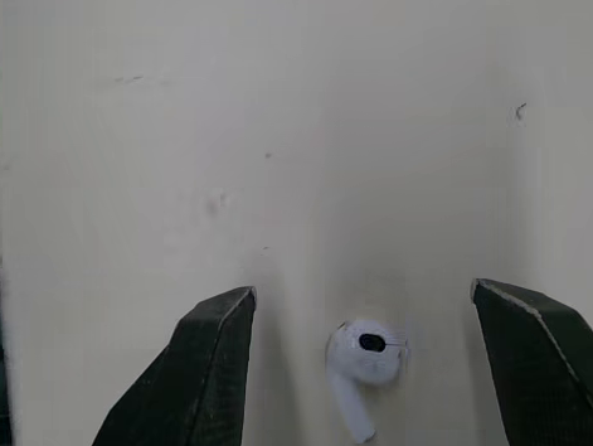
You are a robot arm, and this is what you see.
- What's the depth to the surface at (497, 294)?
- 9.5 cm
- dist the surface at (312, 401) to the surface at (287, 126)?
- 6.6 cm
- Compute the depth of the surface at (287, 126) in camera coordinates.
- 11.8 cm
- From where this photo was taken, how far away is the surface at (44, 221)?
- 12.2 cm
- Depth to the surface at (225, 243), please.
- 11.8 cm
- Give me the range from the camera to the surface at (53, 212).
- 12.1 cm
- Based on this photo, what's the distance between the surface at (306, 265) and the surface at (225, 243)?
- 2.0 cm
